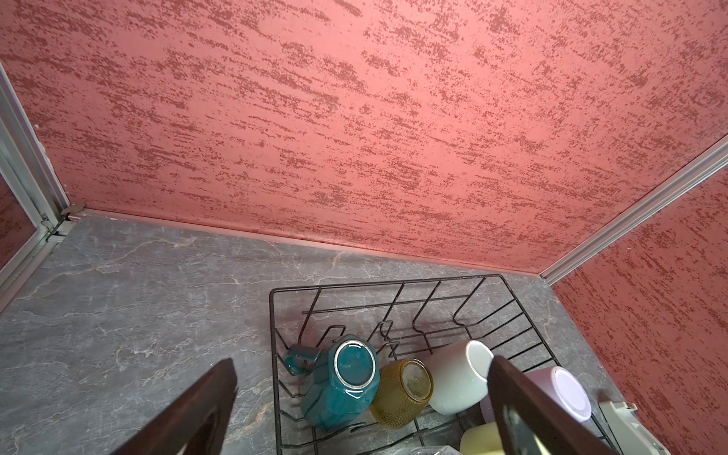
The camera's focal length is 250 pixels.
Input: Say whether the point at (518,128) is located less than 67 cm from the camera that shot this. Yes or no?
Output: Yes
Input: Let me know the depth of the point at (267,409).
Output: About 33.6 cm.
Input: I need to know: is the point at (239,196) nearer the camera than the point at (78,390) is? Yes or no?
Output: No
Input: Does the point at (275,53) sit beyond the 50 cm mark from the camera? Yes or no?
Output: No
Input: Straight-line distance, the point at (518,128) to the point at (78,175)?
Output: It comes to 71.7 cm.
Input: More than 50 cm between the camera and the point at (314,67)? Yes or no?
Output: No
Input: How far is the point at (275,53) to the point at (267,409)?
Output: roughly 42.8 cm
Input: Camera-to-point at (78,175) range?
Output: I'd say 39.9 cm.
